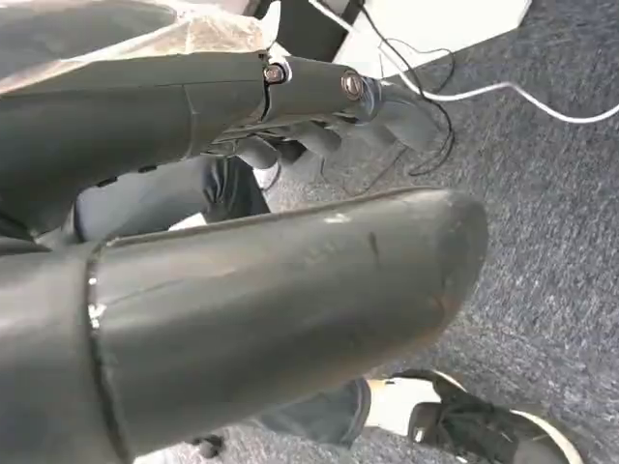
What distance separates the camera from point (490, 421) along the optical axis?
1.672 ft

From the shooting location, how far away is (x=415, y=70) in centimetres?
103.0

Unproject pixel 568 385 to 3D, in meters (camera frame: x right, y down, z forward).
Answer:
(0.337, 0.200, 0.522)

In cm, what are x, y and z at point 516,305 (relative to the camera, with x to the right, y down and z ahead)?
(31.5, 11.2, 61.5)

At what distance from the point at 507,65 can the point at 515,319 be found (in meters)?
0.51

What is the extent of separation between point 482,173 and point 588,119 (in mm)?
187

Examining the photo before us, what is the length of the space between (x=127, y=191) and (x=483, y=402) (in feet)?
2.12

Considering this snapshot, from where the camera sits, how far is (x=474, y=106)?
0.84 metres

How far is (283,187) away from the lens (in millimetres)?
1318

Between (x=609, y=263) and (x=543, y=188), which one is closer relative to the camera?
(x=609, y=263)

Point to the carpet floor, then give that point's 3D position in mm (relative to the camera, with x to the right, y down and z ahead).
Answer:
(603, 243), at (409, 16, 559)

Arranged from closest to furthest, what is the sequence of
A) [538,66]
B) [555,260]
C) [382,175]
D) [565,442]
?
[565,442]
[555,260]
[538,66]
[382,175]

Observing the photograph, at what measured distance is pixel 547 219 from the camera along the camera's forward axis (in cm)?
63.3

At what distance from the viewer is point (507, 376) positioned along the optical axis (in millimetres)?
585

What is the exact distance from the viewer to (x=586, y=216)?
1.936 ft

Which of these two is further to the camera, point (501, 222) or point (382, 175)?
point (382, 175)

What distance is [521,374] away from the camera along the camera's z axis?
571 millimetres

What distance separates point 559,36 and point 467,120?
21.2 cm
